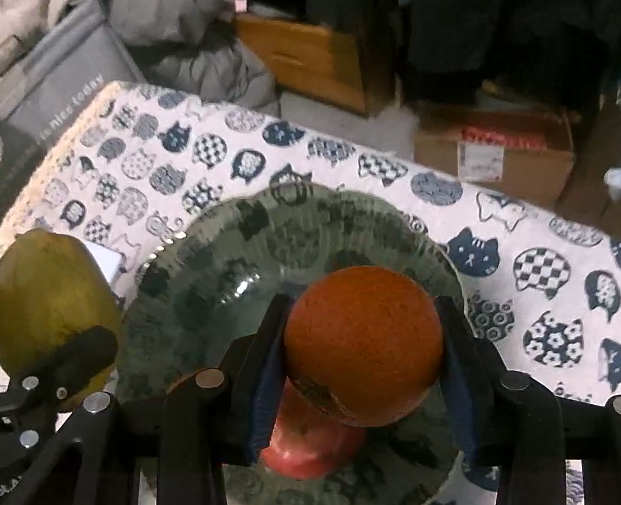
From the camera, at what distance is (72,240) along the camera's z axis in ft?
0.501

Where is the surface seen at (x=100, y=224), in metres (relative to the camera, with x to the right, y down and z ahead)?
(-0.226, -0.024, 0.372)

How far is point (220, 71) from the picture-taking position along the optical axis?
2.481 feet

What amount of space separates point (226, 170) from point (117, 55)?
30.3cm

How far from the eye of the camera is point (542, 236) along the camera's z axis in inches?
9.34

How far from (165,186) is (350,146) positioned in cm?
18.5

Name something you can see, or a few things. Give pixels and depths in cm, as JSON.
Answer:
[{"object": "plate", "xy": [228, 256], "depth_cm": 32.1}, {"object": "pear", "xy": [45, 306], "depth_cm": 13.1}, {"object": "red apple", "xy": [309, 445], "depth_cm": 18.9}, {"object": "cat-print cloth", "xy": [599, 306], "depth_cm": 20.3}]

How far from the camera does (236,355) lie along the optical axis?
0.092 metres

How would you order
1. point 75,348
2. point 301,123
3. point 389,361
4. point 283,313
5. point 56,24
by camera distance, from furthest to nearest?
point 301,123 > point 56,24 > point 75,348 > point 283,313 > point 389,361

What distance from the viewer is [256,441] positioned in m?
0.074

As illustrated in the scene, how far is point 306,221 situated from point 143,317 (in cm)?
15.2

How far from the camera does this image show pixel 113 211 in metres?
0.374

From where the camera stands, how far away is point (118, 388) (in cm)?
24.4

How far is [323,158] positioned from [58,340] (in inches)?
9.70

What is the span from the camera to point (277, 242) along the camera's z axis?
313 millimetres

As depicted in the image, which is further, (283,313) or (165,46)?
(165,46)

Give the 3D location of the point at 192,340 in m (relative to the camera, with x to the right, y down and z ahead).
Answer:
(-0.096, 0.073, 0.301)

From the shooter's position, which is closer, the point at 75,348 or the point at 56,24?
the point at 75,348
